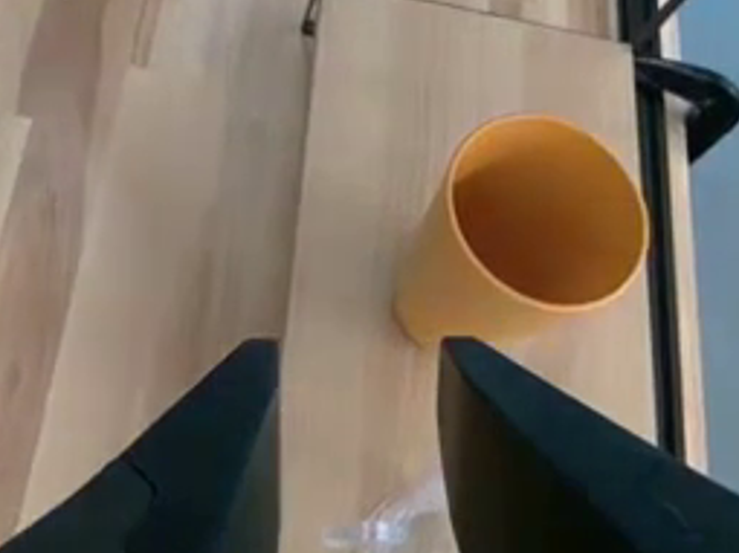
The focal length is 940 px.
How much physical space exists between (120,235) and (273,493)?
0.44 m

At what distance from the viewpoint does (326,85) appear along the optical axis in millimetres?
525

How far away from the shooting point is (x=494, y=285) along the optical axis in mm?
368

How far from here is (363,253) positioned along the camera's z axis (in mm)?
493

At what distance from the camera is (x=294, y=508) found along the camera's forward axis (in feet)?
1.44

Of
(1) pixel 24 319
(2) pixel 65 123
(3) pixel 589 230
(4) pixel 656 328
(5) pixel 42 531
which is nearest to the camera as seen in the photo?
(5) pixel 42 531

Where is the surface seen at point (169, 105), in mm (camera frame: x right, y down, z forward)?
(-119, -101, 543)

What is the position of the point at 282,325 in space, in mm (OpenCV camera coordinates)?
(-45, 24, 471)

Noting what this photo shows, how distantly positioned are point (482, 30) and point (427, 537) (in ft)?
0.98

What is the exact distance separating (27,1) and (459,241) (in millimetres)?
330

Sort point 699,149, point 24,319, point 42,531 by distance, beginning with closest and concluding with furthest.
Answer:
point 42,531 → point 24,319 → point 699,149

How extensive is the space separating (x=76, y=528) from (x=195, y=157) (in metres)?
0.49

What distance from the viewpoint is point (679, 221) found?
60.2 centimetres

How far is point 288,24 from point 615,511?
0.55 metres

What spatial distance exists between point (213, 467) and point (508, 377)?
3.5cm

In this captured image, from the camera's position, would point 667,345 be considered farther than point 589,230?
Yes

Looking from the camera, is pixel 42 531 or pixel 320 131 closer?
pixel 42 531

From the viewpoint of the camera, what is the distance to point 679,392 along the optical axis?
21.41 inches

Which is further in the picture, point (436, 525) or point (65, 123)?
point (65, 123)

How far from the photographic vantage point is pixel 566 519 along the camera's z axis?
0.240ft

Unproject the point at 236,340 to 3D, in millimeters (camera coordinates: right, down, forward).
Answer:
(-73, 34, 505)

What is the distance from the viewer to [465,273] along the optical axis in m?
0.38

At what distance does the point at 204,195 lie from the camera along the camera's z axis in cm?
52.8
